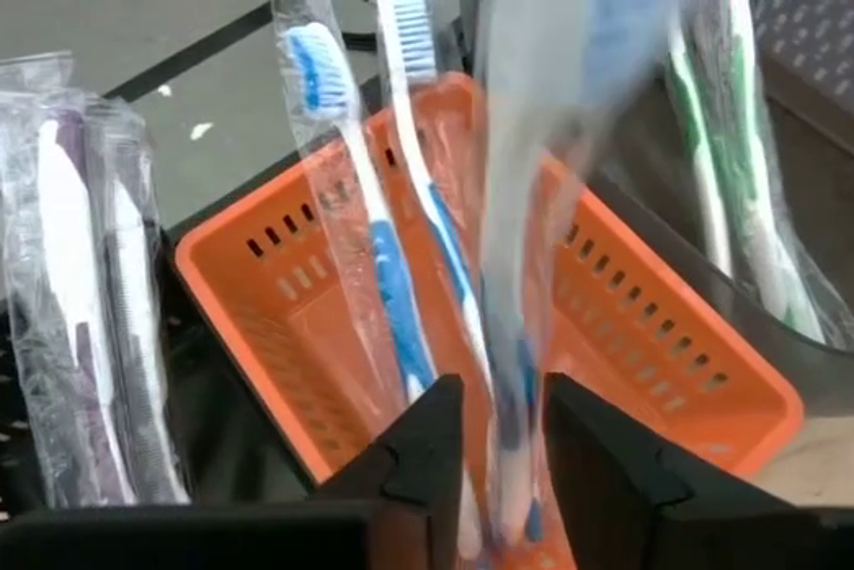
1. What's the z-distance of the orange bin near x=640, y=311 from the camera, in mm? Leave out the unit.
166
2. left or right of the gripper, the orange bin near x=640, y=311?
right
